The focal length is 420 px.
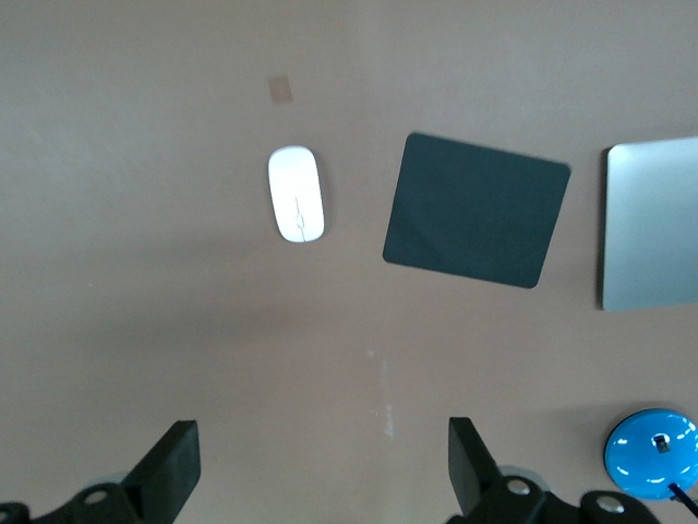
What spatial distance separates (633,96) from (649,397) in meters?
0.411

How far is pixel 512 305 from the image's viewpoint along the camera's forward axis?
560mm

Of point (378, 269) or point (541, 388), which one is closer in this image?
point (378, 269)

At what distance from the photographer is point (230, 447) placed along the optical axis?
1.996ft

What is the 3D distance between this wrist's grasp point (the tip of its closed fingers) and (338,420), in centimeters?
46.3

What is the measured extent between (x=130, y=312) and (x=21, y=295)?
14.3cm

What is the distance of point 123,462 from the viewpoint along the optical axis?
2.013 ft

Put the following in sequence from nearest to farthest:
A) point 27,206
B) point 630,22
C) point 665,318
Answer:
point 630,22 < point 27,206 < point 665,318

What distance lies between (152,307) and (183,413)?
160 millimetres

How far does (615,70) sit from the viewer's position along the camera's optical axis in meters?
0.492

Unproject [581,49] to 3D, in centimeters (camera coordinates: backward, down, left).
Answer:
(-48.6, -25.2, -26.6)

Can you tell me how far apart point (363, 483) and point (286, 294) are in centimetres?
31.3

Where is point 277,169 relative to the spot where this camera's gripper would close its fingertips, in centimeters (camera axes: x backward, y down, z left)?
(-34.2, -17.8, 7.9)

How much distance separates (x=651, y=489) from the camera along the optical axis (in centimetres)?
61.1

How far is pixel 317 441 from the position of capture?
0.608 meters

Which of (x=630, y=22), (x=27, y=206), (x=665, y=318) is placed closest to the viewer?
(x=630, y=22)

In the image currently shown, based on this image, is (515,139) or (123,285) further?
(123,285)

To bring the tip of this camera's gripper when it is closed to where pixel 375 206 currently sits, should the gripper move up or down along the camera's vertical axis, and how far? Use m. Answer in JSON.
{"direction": "up", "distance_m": 0.137}

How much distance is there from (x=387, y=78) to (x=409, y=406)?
432 mm

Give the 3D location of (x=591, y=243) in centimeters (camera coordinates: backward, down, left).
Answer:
(-54.1, -2.9, -30.8)

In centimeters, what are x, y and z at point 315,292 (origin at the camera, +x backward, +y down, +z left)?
(-55.3, 3.3, 4.8)

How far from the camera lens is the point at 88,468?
615mm

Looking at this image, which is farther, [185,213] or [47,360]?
[47,360]

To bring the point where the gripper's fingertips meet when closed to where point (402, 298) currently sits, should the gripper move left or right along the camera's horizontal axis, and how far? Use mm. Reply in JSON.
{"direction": "right", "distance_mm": 77}

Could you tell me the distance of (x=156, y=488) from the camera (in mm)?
119

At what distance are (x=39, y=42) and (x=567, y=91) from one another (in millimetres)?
613

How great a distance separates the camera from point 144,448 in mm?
608
